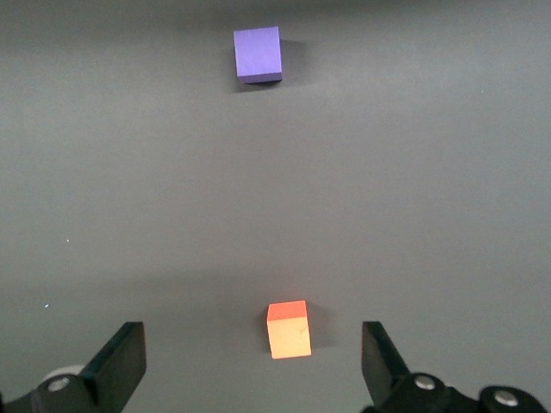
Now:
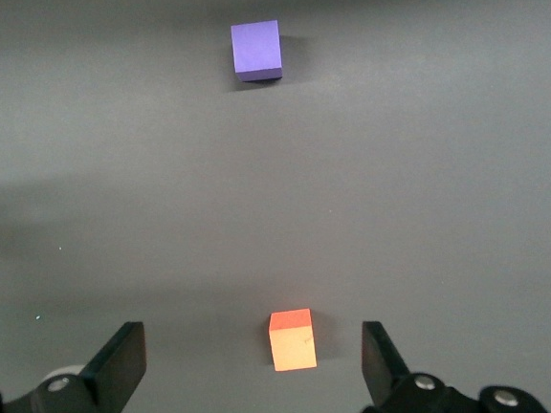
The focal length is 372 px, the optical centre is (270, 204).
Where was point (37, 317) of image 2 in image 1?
[46, 306]
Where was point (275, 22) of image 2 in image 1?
[276, 28]
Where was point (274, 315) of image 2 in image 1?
[271, 306]
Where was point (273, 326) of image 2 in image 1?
[270, 317]
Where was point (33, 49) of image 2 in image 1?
[42, 49]
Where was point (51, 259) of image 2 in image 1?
[59, 251]
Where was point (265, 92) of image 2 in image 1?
[265, 94]
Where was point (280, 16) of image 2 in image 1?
[281, 21]
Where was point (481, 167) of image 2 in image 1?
[470, 169]
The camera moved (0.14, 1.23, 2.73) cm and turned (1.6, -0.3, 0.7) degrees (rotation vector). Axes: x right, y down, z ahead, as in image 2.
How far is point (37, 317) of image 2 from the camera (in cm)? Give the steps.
Same point in image 1: (46, 306)
Lens distortion: small
With the camera's turn undone = (46, 306) rotated by (-1.6, 0.3, -0.7) degrees = (48, 320)
Shift in x = 48 − 37 = 11 px
Pixels from centre = 48 − 270 = -222 px
Depth = (focal length × move right − pixels from centre × move ahead) / shift = (372 × 0.14 − (-222) × 2.73) / 11 = (52.08 − (-606.06)) / 11 = 658.14 / 11 = 59.8 cm
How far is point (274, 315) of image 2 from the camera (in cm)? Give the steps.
Same point in image 1: (271, 306)
Lens distortion: small
With the camera's turn undone = (271, 306) rotated by (-1.6, 0.3, -0.7) degrees = (274, 317)
Shift in y = 317 − 315 = 2 px, too small to triangulate
Depth by eye ≈ 57.6 cm
